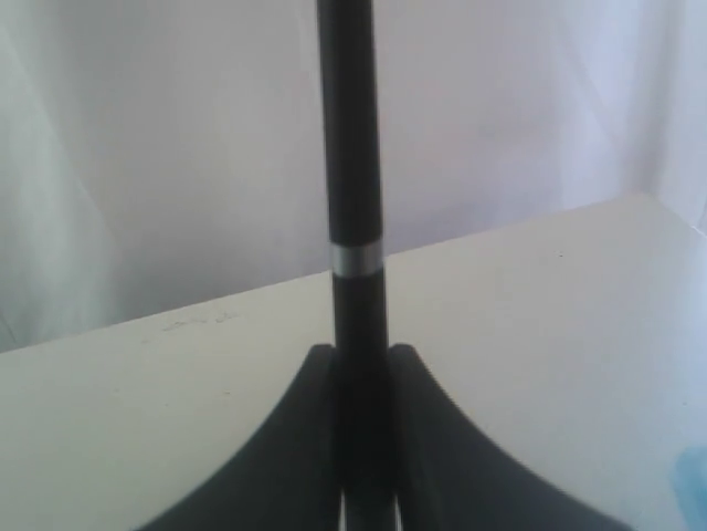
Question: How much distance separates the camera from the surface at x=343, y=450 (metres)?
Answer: Close to 0.099 metres.

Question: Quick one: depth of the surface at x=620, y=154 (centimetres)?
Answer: It's roughly 59.6 centimetres from the lens.

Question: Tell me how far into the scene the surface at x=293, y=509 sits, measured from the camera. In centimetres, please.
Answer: 6.3 centimetres from the camera.

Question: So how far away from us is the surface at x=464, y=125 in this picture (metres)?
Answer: It's roughly 0.568 metres from the lens.

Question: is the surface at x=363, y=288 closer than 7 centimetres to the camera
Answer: No

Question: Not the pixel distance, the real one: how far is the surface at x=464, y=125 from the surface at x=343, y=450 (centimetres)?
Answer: roughly 50.9 centimetres

